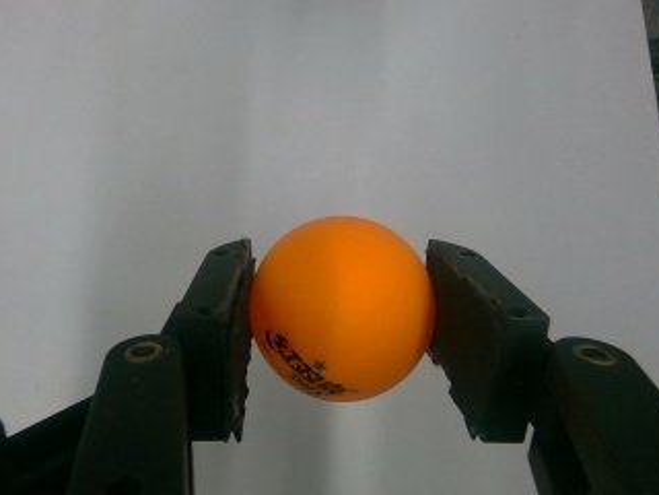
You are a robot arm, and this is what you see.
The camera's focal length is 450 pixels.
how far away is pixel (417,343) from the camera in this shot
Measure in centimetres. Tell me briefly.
Maybe 7.9 cm.

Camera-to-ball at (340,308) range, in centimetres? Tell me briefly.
7.3 cm.

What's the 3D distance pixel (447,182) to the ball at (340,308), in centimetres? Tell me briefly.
They're about 13.2 cm apart.

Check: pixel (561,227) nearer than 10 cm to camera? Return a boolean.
False

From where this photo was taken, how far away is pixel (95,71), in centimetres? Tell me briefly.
I'd say 20.7 cm.

